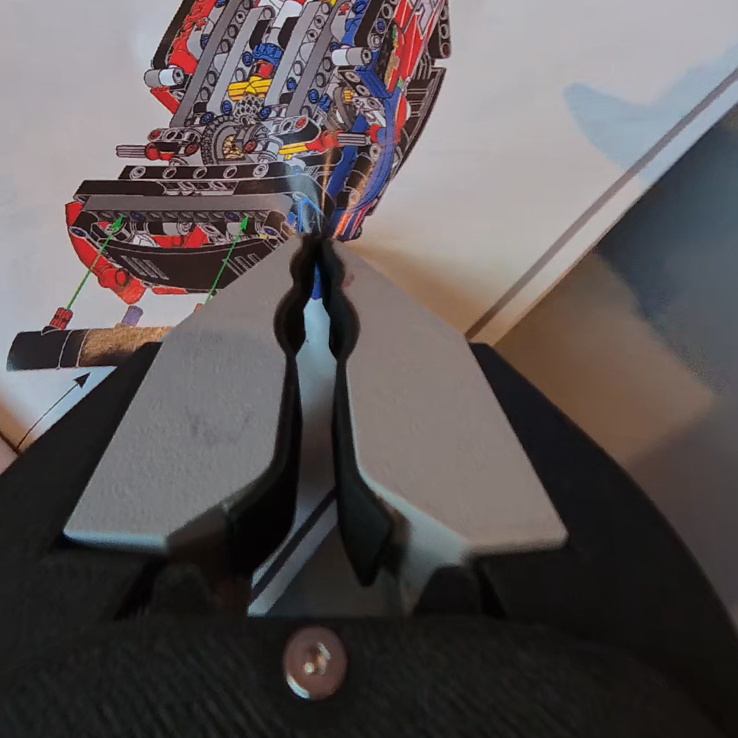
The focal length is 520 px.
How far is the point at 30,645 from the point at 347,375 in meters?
0.054

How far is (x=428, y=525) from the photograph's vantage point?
0.070m

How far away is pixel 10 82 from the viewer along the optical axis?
11.3cm

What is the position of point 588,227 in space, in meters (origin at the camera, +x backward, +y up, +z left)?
(-0.160, 0.045, -0.064)

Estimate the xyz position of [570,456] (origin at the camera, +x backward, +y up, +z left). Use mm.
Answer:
(-81, -11, -28)

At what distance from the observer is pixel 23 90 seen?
0.114 m

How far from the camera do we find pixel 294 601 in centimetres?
15.5

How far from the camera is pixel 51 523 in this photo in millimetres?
66

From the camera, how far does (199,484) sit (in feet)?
0.235

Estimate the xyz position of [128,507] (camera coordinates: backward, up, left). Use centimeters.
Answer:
(-6.8, -1.7, 3.2)

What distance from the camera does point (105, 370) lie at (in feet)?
0.431

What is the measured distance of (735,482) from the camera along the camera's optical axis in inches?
6.74

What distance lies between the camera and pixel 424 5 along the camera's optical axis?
0.148 m
